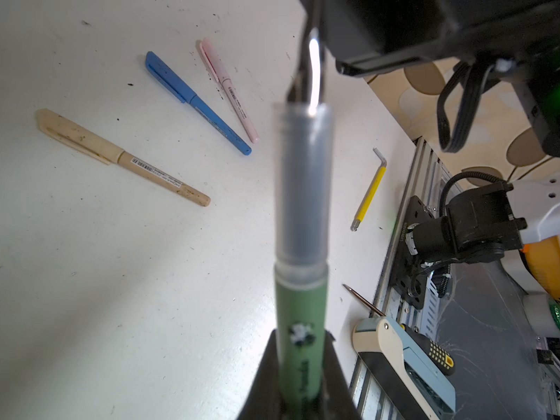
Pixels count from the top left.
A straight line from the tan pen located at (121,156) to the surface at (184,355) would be 164 mm long.
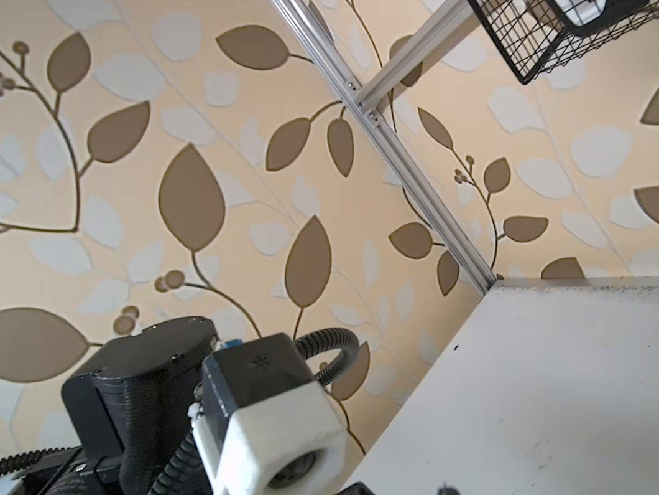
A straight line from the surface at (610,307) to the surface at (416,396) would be 342 mm long.
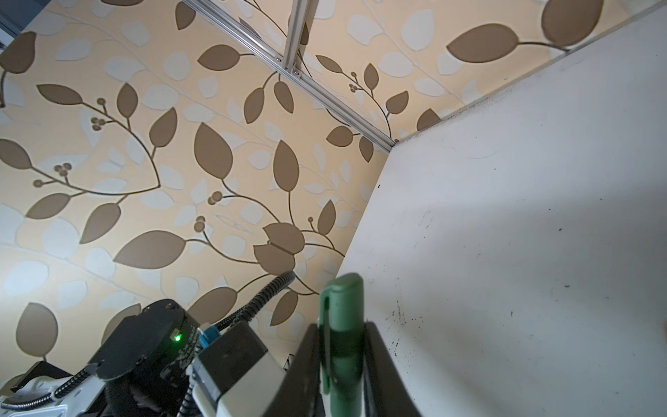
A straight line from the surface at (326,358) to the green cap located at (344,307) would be 23 mm long.
